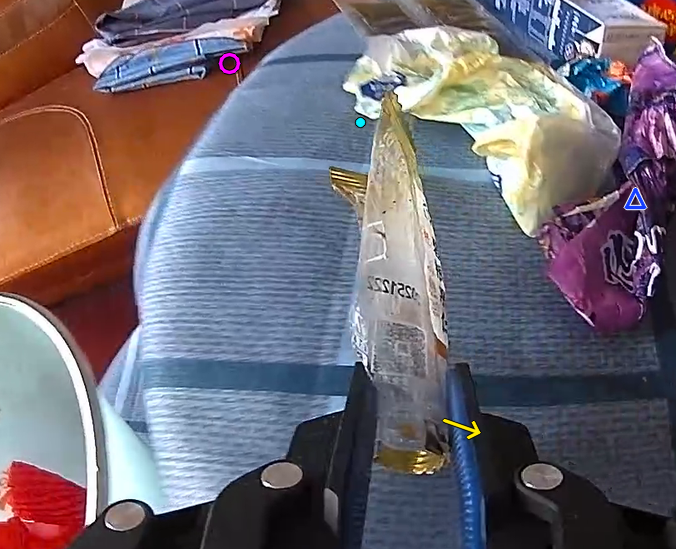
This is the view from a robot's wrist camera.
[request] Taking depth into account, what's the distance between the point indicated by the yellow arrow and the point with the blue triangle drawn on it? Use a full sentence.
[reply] The straight-line distance between the point indicated by the yellow arrow and the point with the blue triangle drawn on it is 4.5 in.
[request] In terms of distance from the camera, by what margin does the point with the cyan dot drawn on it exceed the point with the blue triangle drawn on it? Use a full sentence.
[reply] The distance from the camera to the point with the cyan dot drawn on it minus the distance to the point with the blue triangle drawn on it comes out to 3.3 in.
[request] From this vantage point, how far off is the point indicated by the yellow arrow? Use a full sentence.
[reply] The photo places the point indicated by the yellow arrow at a depth of 3.5 in.
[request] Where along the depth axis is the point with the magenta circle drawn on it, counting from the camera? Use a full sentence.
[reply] The point with the magenta circle drawn on it lies at roughly 31.0 in from the camera.
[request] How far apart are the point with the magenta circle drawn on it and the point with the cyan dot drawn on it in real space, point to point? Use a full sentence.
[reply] The segment joining the point with the magenta circle drawn on it and the point with the cyan dot drawn on it has a length of 25.4 in.
